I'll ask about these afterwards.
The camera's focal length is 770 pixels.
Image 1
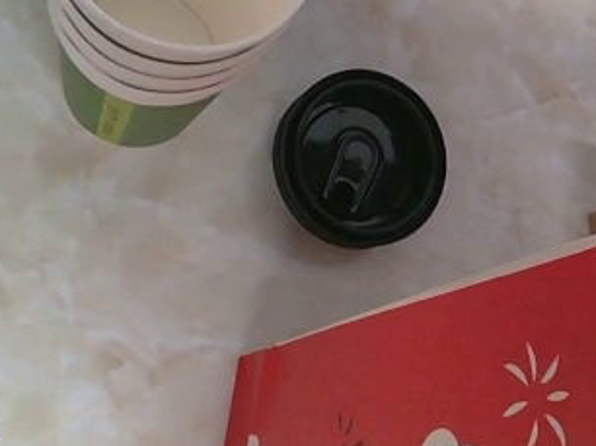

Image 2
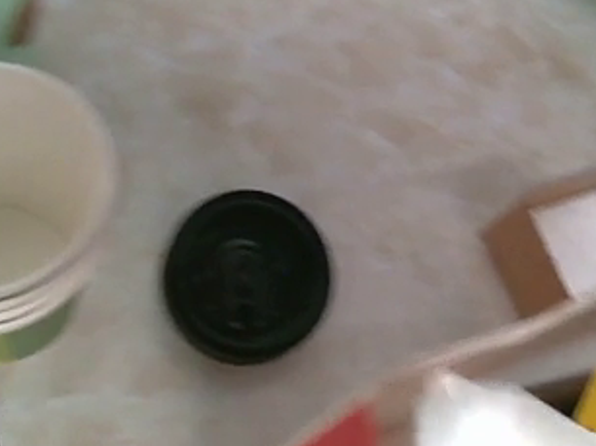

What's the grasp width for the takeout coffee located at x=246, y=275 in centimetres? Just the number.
9.2
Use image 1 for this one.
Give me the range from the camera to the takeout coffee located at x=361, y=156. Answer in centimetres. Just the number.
40.1
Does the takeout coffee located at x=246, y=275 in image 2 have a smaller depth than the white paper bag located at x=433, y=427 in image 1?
no
